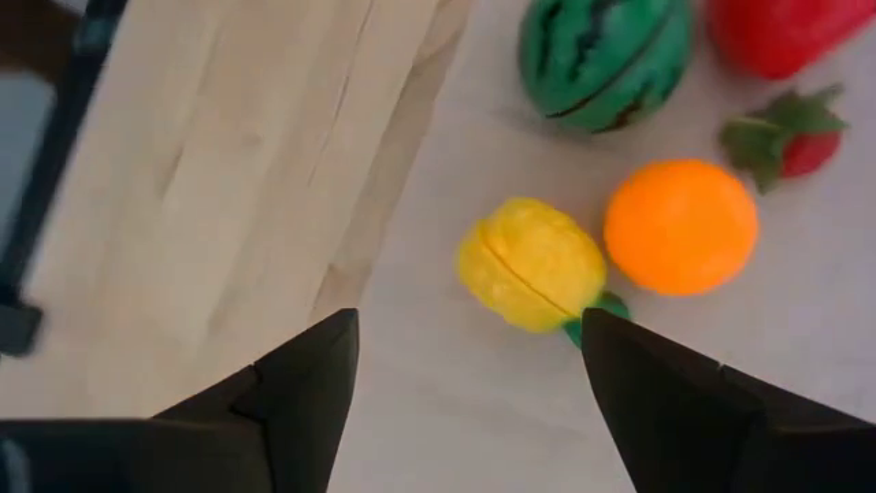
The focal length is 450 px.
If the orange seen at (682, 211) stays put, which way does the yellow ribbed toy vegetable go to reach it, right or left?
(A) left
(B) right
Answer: (B) right
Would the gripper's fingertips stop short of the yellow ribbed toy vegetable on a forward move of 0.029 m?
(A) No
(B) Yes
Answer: (B) Yes
